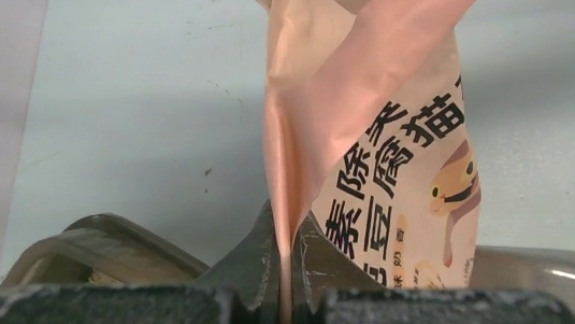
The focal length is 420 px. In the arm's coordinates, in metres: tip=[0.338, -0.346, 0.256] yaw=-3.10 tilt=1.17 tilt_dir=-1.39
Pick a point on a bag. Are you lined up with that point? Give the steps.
Bag: pixel (369, 148)
Spot straight below the gripper: (381, 241)
Error right in the image ≈ 0.024 m (measured in the arm's xy plane; from this camera angle, the point appears left of the landing spot)
Error up in the image ≈ 0.029 m
Image right, in the arm's axes = (cos(yaw), sin(yaw)) = (cos(-3.10), sin(-3.10)) = (-0.999, -0.042)
Image up, in the arm's axes = (-sin(yaw), cos(yaw)) = (0.042, -0.999)
Move = error right · image right + error up · image up = 0.024 · (-0.999, -0.042) + 0.029 · (0.042, -0.999) = (-0.023, -0.030) m
Target = tip + move = (0.338, -0.346) + (-0.023, -0.030) = (0.315, -0.376) m
Length of the move = √((-0.023)² + (-0.030)²) = 0.038 m
Lined up (within 0.02 m)? 0.038 ≥ 0.02, so no
